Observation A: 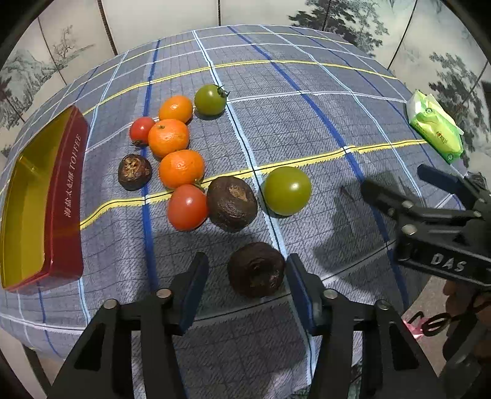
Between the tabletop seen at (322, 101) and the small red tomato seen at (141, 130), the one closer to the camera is the small red tomato.
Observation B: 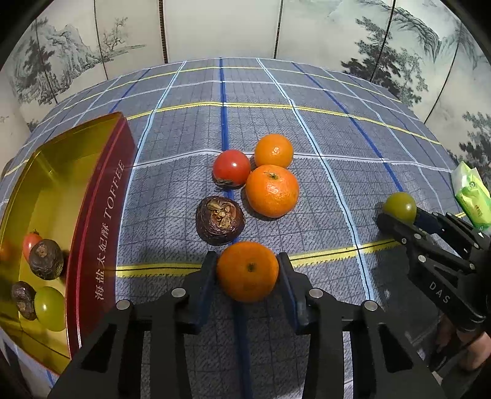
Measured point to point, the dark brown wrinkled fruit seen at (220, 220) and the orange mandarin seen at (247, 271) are 1.6 in apart.
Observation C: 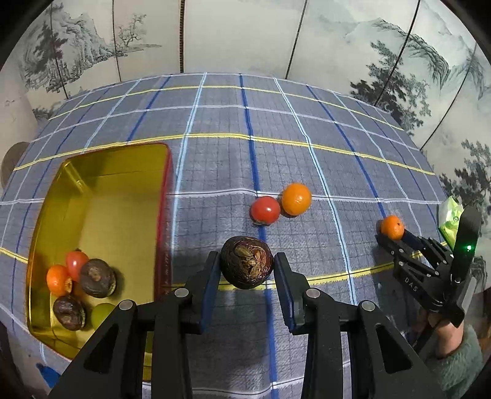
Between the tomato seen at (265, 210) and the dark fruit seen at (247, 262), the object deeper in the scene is the tomato.
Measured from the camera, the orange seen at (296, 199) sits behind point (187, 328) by 5.4 in.
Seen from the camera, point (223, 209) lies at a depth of 8.3 in.
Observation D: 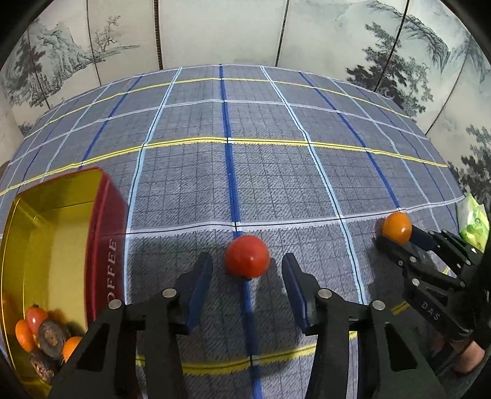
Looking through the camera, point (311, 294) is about 3.0 in away.
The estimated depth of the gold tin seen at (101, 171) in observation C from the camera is 8.1 in.
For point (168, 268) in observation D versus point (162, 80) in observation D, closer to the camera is point (168, 268) in observation D.
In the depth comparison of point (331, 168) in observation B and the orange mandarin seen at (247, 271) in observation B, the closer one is the orange mandarin seen at (247, 271) in observation B.
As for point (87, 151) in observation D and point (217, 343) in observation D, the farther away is point (87, 151) in observation D.
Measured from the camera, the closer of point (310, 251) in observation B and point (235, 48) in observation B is point (310, 251) in observation B.
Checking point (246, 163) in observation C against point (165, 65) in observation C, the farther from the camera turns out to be point (165, 65) in observation C.
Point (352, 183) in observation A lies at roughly 6.5 in from the camera.
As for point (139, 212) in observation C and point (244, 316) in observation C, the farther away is point (139, 212) in observation C.
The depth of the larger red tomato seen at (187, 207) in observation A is 4.8 in.
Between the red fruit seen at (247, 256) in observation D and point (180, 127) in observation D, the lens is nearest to the red fruit seen at (247, 256) in observation D.
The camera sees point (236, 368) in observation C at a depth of 4.9 in.
